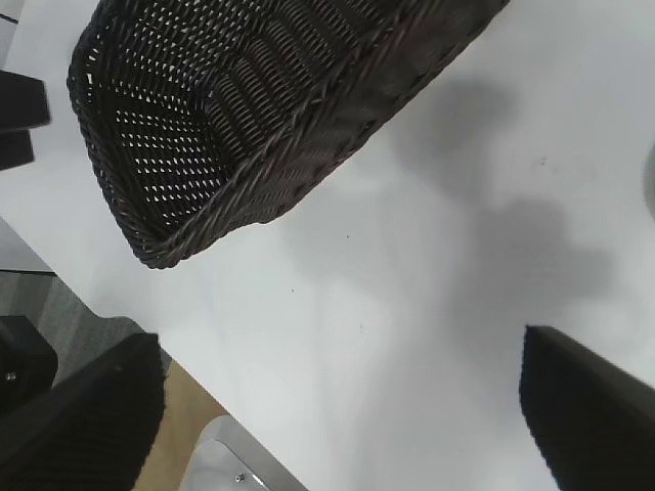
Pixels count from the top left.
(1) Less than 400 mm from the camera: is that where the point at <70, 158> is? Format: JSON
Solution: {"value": false}
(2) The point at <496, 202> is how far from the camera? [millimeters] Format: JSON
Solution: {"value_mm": 296}
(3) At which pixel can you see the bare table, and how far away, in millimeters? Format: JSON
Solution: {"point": [409, 308], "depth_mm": 311}
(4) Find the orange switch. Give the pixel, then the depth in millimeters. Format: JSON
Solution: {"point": null, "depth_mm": null}
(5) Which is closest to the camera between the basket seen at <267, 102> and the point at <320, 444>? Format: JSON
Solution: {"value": "point at <320, 444>"}
